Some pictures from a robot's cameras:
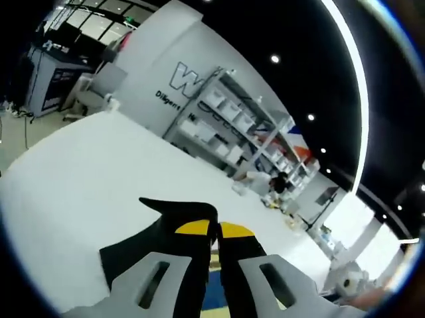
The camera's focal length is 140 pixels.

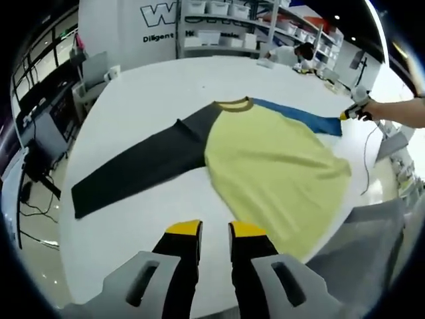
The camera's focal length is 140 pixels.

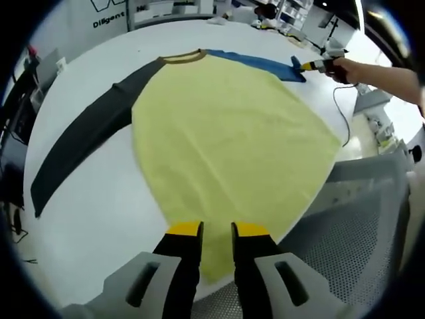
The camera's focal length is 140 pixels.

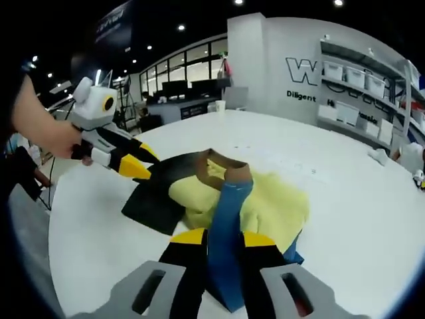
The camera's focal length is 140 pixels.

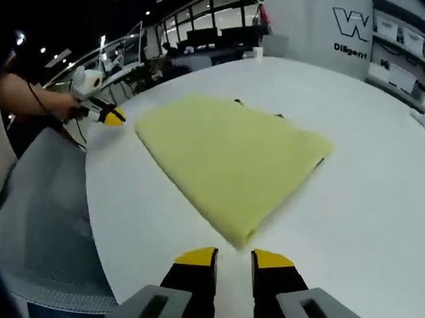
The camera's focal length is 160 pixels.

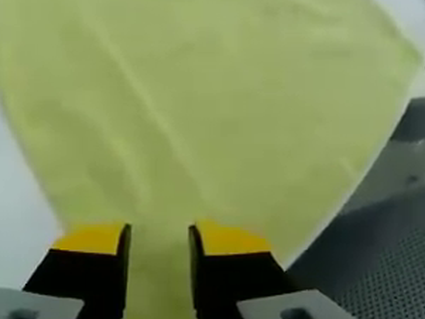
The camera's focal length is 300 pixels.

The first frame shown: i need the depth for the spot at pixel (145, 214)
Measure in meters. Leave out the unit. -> 0.31
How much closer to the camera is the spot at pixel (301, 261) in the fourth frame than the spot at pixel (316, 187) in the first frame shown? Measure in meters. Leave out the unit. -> 4.24
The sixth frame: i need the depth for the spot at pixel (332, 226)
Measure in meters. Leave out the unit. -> 0.19
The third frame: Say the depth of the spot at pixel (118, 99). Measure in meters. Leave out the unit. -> 0.20
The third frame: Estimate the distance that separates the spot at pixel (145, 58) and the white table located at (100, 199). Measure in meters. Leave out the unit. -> 0.37
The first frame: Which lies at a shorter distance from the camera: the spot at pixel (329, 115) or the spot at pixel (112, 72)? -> spot at pixel (112, 72)
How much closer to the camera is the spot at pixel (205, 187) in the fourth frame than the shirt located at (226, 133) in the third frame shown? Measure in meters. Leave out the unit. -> 0.03
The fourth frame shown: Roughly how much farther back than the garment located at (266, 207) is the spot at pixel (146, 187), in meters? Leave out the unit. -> 0.07
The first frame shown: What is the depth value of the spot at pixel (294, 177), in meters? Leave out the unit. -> 3.66
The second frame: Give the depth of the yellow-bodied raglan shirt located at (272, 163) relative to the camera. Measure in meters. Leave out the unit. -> 0.28
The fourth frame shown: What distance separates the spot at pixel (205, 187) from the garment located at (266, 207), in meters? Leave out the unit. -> 0.08
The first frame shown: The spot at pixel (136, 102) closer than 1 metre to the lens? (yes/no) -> no
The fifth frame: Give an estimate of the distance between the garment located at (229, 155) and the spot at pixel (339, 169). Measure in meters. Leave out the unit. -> 0.16
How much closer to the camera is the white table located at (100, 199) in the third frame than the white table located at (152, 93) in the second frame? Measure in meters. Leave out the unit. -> 0.31
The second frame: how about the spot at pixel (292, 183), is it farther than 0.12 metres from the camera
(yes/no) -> yes
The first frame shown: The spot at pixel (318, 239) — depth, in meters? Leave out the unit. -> 2.06
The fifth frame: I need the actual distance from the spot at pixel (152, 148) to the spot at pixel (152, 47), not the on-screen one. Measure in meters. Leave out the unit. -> 6.11
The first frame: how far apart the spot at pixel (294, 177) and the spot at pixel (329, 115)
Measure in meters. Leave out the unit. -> 2.05
